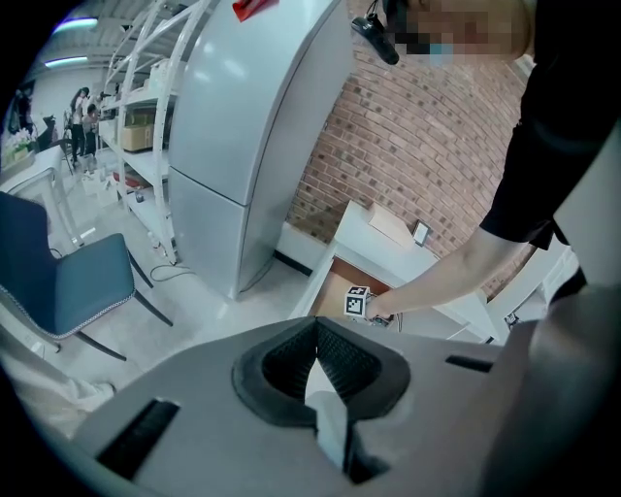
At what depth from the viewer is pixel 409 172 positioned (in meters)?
0.735

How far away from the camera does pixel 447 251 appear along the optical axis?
87.4 cm

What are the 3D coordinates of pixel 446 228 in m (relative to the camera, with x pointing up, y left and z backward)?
(0.123, -0.934, -0.808)

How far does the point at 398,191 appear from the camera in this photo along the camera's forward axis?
31.98 inches

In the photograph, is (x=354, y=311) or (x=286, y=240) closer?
(x=354, y=311)

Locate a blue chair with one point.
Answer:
[69, 281]

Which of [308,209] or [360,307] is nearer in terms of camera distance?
[360,307]

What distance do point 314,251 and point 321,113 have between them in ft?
2.972

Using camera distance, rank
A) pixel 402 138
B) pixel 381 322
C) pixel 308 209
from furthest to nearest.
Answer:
1. pixel 308 209
2. pixel 402 138
3. pixel 381 322

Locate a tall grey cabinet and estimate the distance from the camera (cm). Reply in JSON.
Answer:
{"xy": [243, 137], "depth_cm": 34.2}

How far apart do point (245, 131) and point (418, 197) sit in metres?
0.973

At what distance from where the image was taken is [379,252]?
1.630 ft

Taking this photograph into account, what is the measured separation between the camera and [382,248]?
0.538 m

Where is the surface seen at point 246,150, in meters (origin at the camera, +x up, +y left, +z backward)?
(0.278, 0.192, -0.361)

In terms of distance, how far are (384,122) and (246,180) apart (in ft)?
2.723

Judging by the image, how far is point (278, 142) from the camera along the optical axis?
1.418 feet

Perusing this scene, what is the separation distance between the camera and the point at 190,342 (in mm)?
552

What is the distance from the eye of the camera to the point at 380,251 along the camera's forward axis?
1.667 feet

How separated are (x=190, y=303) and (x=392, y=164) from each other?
4.804ft
